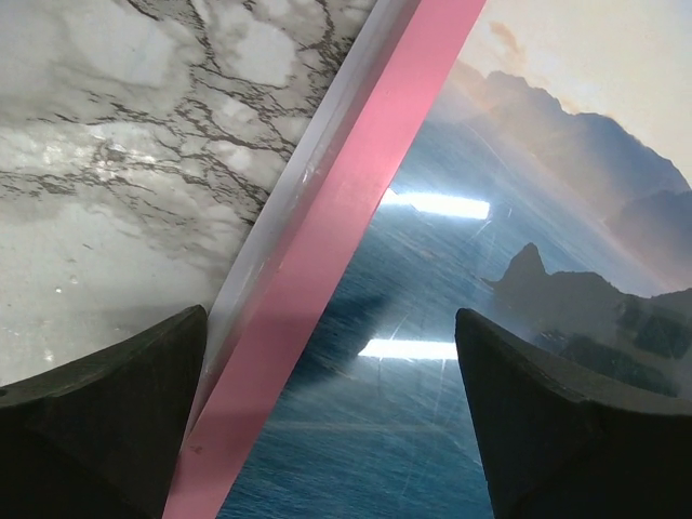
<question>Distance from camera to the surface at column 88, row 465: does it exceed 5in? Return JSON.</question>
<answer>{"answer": false}</answer>
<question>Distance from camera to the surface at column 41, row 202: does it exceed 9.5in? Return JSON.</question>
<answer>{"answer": false}</answer>
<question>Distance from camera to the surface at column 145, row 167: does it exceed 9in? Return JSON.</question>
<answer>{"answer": false}</answer>
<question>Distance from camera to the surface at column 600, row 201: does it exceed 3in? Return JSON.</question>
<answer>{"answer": true}</answer>
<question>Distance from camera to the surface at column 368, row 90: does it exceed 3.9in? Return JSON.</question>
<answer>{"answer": true}</answer>
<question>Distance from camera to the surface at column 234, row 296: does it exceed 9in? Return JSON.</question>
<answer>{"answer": false}</answer>
